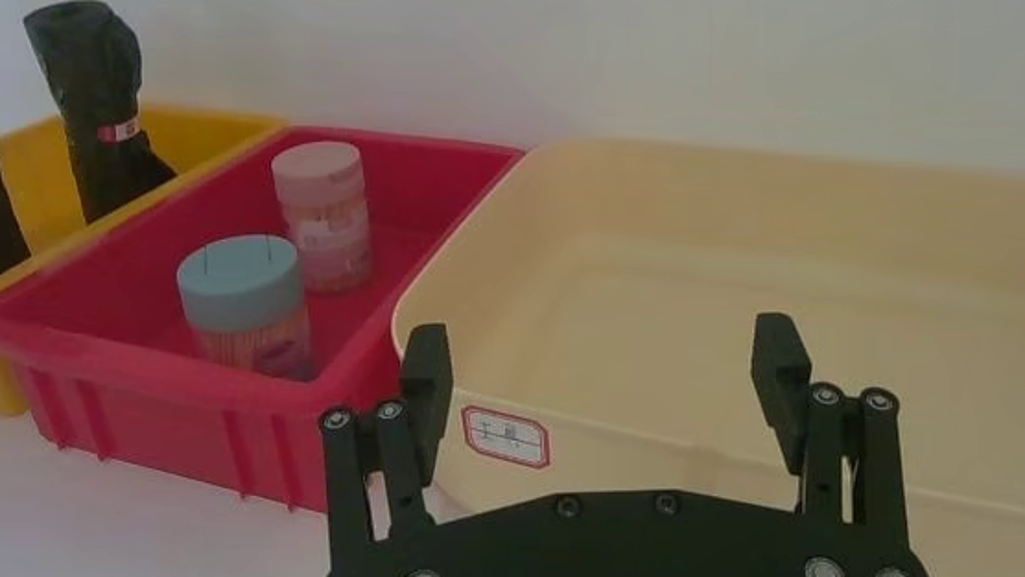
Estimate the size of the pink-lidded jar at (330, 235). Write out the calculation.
True size ~ 8.9 cm
Endpoints: (312, 142), (341, 289)
Apparent size = sqrt((341 - 312)**2 + (289 - 142)**2) = 150 px
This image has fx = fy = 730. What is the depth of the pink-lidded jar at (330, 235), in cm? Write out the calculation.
Depth = focal length * true size / apparent size = 730 * 8.9 / 150 = 43.3 cm
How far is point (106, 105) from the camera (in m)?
0.427
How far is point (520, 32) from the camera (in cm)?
45.8
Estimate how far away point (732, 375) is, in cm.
37.8
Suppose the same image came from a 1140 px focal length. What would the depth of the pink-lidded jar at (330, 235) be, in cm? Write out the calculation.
Depth = focal length * true size / apparent size = 1140 * 8.9 / 150 = 67.6 cm
